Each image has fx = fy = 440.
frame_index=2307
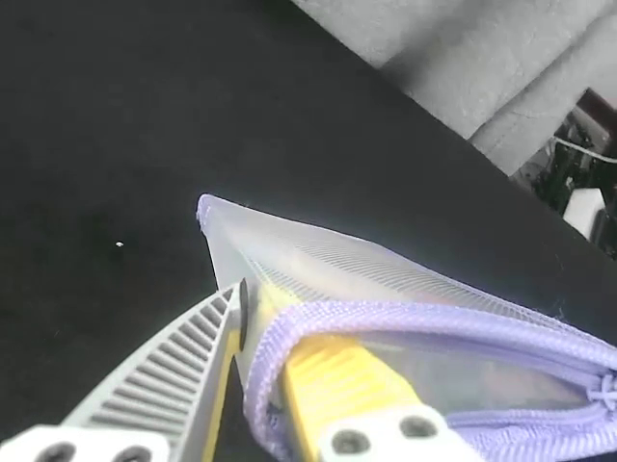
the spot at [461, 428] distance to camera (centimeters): 13
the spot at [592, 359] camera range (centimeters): 13
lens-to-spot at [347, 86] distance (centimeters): 37
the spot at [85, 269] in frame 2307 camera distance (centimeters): 27
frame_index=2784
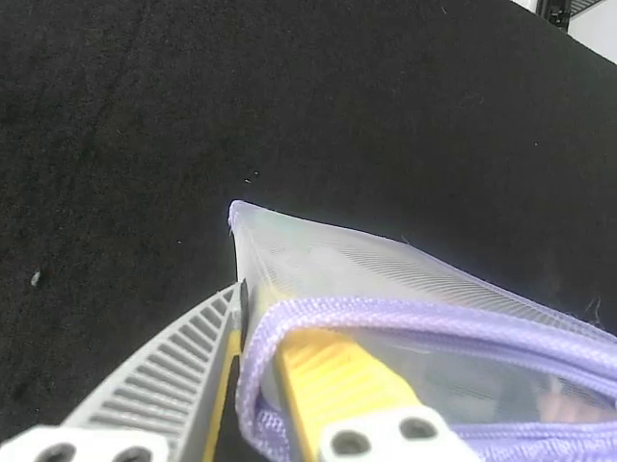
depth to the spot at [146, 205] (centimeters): 28
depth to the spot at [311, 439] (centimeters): 8
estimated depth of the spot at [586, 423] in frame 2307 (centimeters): 12
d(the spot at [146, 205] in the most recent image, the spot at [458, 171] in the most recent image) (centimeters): 23
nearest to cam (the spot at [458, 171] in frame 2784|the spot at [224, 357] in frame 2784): spot at [224, 357] in frame 2784
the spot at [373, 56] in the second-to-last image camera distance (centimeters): 40
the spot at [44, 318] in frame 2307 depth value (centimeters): 26
